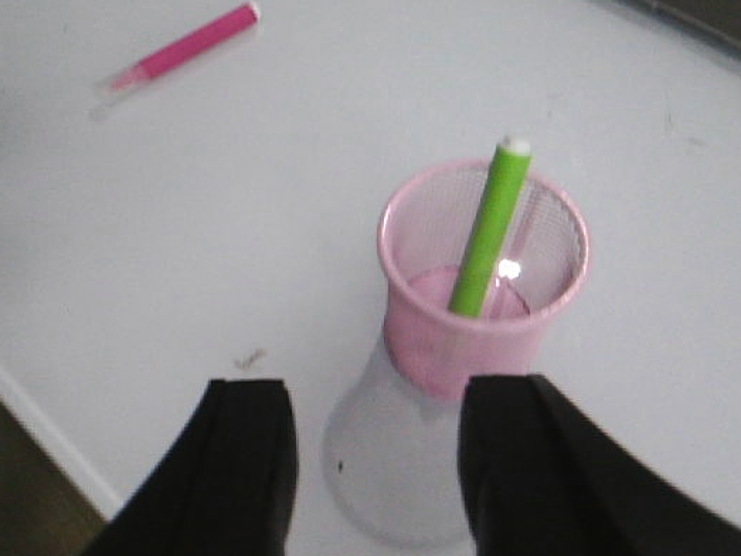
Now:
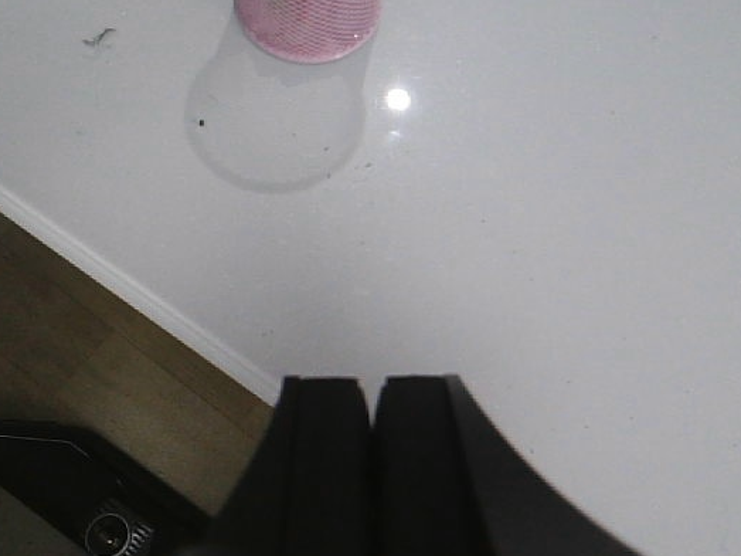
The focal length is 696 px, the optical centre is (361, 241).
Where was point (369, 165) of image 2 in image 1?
hidden
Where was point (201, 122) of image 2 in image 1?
[340, 465]
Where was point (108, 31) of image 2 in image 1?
[258, 354]
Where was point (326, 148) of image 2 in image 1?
hidden
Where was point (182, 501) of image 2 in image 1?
out of view
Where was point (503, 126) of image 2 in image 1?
hidden
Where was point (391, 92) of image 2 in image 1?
hidden
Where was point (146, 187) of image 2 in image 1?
hidden
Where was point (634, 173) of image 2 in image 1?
out of view
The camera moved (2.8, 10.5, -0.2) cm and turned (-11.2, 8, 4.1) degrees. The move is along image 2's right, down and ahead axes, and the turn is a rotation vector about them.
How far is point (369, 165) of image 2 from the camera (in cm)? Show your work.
In image 1: hidden, so can't triangulate
Depth: about 36.1 cm
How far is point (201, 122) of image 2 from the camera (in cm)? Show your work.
In image 1: (340, 465)
Lens distortion: small
Without the rotation = (340, 465) rotated by (11.2, -8, -4.1) degrees = (255, 328)
Disparity in y = 328 - 122 = 206 px
Pixels from centre = 328 - 241 = 87 px
Depth = (focal length * move down - pixels from centre * move ahead) / disparity = (696 * 10.5 - 87 * (-0.2)) / 206 = (7308 - (-17.4)) / 206 = 7325.4 / 206 = 35.6 cm
